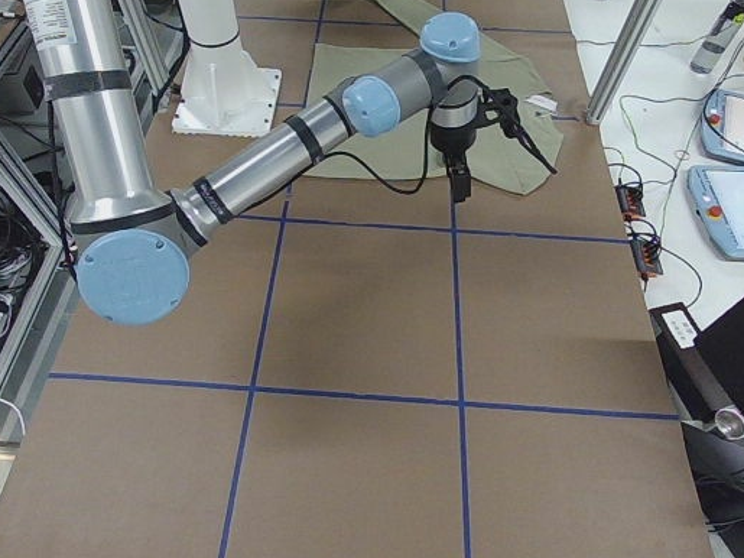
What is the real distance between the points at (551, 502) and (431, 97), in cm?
70.7
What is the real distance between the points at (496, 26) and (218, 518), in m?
1.557
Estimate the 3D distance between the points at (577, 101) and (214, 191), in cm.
113.3
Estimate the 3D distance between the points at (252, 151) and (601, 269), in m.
0.823
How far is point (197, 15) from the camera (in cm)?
120.5
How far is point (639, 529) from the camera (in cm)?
88.5
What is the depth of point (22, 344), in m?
1.888
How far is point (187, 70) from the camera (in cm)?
140.6
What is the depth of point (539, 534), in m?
0.882
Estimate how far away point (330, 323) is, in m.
1.101
